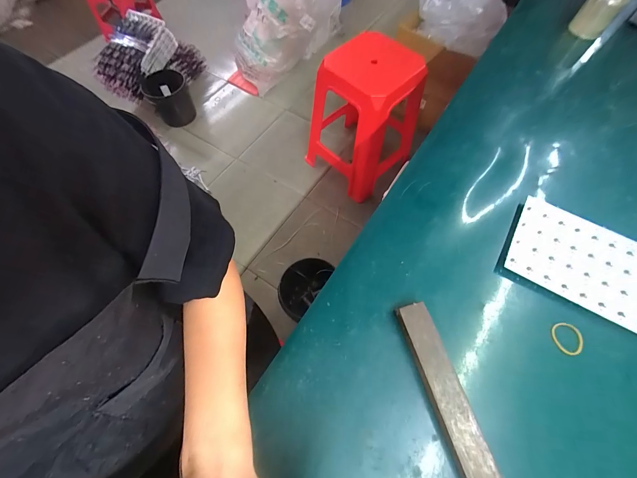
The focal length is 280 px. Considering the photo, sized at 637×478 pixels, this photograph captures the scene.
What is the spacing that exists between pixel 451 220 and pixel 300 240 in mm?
796

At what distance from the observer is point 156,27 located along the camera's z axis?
4.276 ft

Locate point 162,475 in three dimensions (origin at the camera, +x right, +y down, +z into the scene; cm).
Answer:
(-21.7, 32.8, 39.3)

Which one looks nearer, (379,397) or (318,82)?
(379,397)

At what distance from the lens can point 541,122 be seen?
47.0cm

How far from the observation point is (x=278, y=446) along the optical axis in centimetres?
28.3

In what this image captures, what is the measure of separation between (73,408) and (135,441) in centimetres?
12.3

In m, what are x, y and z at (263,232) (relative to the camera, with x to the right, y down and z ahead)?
(-0.234, -0.027, 1.202)

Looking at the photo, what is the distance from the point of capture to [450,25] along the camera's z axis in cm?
103.5

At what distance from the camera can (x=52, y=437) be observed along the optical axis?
209mm

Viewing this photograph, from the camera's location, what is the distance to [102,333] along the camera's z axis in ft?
0.626

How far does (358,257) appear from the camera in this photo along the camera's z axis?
1.189 feet

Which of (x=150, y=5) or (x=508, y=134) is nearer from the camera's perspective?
(x=508, y=134)

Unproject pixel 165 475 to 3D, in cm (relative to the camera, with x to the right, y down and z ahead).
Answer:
(-21.3, 32.8, 39.3)

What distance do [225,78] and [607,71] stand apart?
160.9 cm

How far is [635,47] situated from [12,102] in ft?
3.289

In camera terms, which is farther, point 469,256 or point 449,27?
point 449,27

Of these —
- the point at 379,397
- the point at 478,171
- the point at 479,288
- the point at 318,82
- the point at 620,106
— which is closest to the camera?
the point at 379,397

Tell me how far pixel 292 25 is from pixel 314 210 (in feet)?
2.850

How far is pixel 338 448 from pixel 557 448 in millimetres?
220

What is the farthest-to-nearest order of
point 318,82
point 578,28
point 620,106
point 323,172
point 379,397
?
point 323,172 > point 318,82 > point 578,28 > point 620,106 > point 379,397

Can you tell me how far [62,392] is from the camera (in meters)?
0.187

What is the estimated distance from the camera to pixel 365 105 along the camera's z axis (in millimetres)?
888
